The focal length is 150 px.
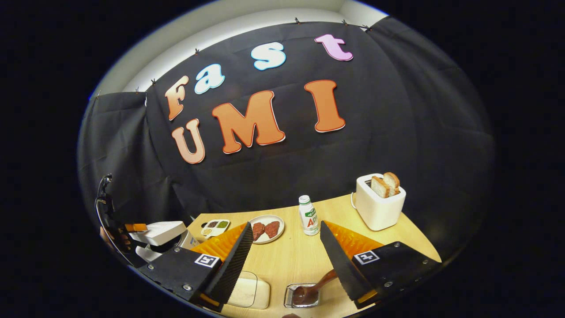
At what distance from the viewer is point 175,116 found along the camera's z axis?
737 millimetres

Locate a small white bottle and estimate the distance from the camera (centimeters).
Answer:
[309,216], 44.4 centimeters

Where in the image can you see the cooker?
(161, 233)

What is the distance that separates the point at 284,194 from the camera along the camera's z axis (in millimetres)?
817

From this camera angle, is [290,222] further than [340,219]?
Yes

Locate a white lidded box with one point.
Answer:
(250, 291)

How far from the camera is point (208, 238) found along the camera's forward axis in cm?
56.1

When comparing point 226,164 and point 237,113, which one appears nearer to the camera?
point 237,113

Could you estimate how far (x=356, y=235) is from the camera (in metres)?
0.101

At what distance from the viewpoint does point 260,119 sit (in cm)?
69.3

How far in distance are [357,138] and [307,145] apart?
0.908 feet

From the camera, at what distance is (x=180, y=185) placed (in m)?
0.930

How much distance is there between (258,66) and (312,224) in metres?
0.888

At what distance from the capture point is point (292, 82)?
619mm

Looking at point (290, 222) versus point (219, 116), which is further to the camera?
point (219, 116)

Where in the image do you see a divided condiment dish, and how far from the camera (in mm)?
(215, 227), 651 mm

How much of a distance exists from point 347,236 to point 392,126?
82.2 centimetres

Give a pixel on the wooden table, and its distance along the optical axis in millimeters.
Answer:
(300,260), 360 millimeters

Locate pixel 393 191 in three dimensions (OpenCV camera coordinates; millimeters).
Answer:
(348, 105, 342)

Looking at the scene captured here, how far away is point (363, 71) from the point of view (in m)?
0.548

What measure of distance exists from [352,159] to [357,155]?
39mm

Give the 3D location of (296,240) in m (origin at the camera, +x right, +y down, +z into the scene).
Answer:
(0.050, 0.345, 0.474)

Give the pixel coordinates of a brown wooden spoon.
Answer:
[315, 287]
